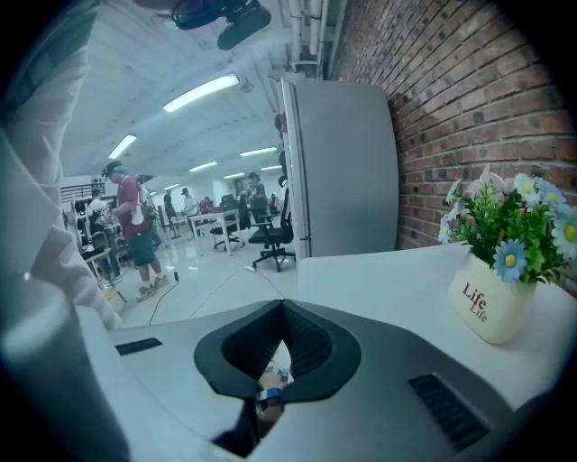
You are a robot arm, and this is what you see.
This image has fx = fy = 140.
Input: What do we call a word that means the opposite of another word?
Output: It is called an antonym.
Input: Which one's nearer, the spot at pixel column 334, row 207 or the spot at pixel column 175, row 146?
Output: the spot at pixel column 334, row 207
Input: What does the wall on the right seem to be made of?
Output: Red-brown bricks
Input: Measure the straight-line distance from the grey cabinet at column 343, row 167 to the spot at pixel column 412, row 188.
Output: 40.7 cm
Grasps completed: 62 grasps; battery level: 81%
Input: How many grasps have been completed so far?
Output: 62 grasps have been completed.
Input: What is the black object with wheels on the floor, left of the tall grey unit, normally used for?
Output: Sitting on
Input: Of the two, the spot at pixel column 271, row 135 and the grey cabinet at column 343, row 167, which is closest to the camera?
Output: the grey cabinet at column 343, row 167
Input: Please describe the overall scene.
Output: This is a wide-angle view of a bright indoor workspace, with a gripper in the foreground beside a white surface holding a pot of flowers. A tall grey unit stands next to a patterned wall on the right. Several people, desks and chairs can be seen further back under long ceiling lights.
